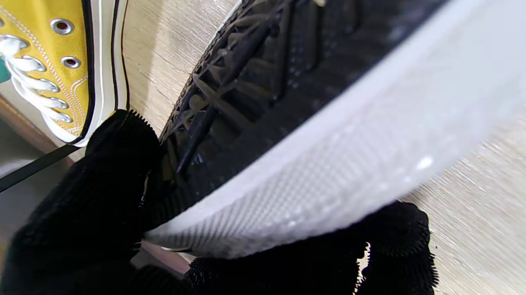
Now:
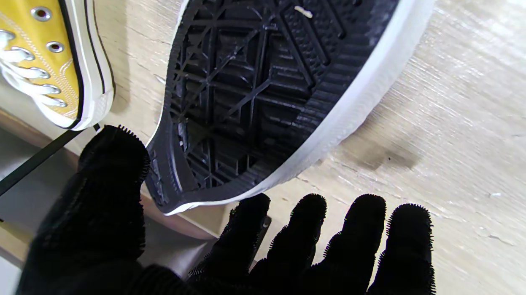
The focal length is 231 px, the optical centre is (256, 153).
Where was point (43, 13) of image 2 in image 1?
[64, 25]
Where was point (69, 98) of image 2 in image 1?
[76, 114]
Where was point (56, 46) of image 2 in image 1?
[72, 62]
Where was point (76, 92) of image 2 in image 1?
[85, 110]
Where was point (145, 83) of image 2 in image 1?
[161, 110]
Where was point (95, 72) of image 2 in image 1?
[111, 91]
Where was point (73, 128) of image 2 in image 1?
[75, 144]
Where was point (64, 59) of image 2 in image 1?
[79, 75]
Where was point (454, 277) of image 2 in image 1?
out of view
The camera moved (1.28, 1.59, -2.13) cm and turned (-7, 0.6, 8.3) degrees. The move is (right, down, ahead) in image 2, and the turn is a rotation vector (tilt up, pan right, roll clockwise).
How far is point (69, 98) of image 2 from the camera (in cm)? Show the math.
Match in image 1: (76, 114)
Lens distortion: small
Without the rotation = (76, 114) rotated by (7, -0.6, -8.3) degrees = (62, 112)
Disparity in y = 112 − 98 = 14 px
Pixels from centre = 112 − 153 = -41 px
Depth = (focal length × move down − pixels from centre × move ahead) ÷ disparity = (231 × 1.59 − (-41) × (-2.13)) ÷ 14 = (367.29 − 87.33) ÷ 14 = 279.96 ÷ 14 = 20.0 cm
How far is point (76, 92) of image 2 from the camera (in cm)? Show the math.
Match in image 1: (85, 110)
Lens distortion: small
Without the rotation = (85, 110) rotated by (7, -0.6, -8.3) degrees = (70, 106)
Disparity in y = 106 − 92 = 14 px
Pixels from centre = 106 − 153 = -47 px
Depth = (focal length × move down − pixels from centre × move ahead) ÷ disparity = (231 × 1.59 − (-47) × (-2.13)) ÷ 14 = (367.29 − 100.11) ÷ 14 = 267.18 ÷ 14 = 19.1 cm
